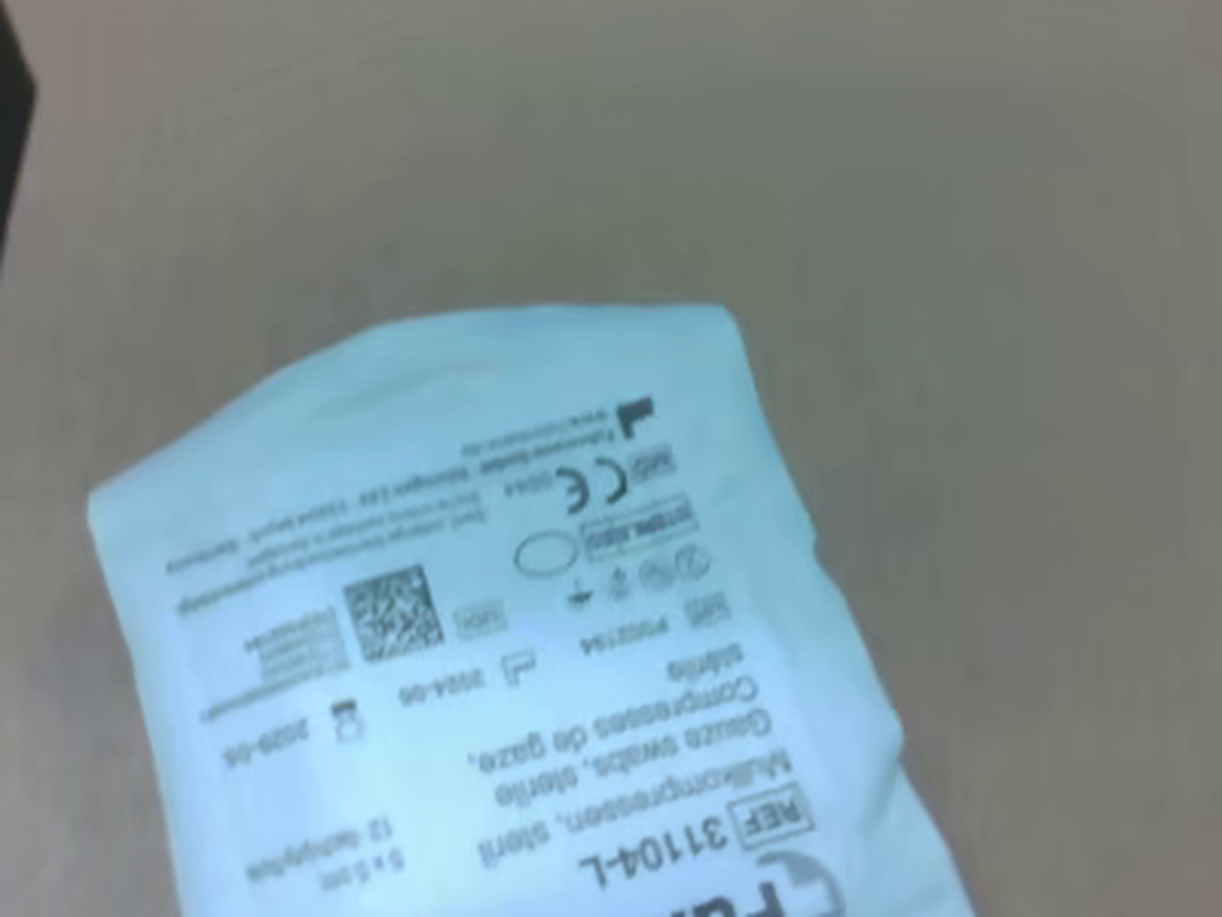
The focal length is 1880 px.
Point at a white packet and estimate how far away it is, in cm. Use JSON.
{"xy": [523, 729], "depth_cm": 18.2}
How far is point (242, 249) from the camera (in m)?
0.235
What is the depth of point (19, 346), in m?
0.227
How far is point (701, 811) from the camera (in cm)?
17.9
